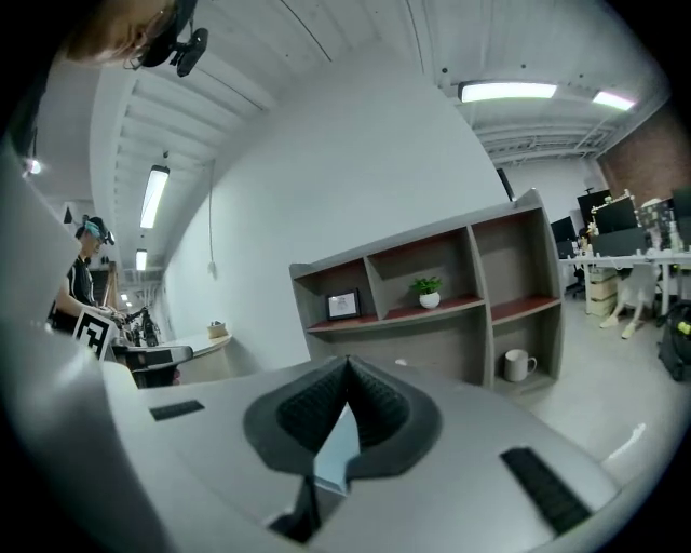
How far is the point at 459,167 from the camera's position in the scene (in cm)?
48.9

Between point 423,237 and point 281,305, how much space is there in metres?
0.78

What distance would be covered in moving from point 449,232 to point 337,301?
19.27 inches

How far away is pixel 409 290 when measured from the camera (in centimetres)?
57.8

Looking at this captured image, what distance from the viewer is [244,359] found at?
1086 millimetres

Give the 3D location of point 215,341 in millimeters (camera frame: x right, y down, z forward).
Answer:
(-824, 404, 806)

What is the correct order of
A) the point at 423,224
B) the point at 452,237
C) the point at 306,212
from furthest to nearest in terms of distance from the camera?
the point at 306,212, the point at 423,224, the point at 452,237

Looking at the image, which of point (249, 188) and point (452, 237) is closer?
point (452, 237)

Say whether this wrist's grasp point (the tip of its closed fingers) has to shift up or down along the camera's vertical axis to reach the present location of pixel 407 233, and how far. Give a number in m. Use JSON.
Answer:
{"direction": "up", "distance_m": 0.212}

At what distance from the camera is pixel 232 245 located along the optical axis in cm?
108.0

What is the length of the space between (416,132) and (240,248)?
1.25m

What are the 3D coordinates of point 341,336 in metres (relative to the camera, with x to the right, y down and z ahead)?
(-0.030, 0.265, 0.696)

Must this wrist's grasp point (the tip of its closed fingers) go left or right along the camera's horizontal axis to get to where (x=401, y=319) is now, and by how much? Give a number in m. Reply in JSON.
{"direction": "right", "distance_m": 0.164}

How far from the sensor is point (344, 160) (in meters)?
0.68

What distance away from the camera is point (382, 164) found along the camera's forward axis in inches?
24.13

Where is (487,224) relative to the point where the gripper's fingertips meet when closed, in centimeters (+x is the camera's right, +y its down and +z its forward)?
(40.0, -20.2, 26.2)

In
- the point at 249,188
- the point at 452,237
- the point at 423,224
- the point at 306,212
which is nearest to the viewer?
the point at 452,237

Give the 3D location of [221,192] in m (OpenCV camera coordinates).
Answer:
(-1.172, -0.776, 1.189)

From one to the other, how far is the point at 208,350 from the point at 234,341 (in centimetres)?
49.6

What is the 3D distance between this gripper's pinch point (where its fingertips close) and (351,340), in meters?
0.61

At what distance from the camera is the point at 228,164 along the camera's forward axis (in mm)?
1169

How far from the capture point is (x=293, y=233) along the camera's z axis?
818 mm

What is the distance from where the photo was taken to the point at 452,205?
1.687 ft

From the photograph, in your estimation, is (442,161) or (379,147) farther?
(379,147)

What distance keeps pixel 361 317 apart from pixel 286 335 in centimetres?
50.3

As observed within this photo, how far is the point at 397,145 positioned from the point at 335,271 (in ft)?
2.03

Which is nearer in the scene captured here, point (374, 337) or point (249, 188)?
point (374, 337)
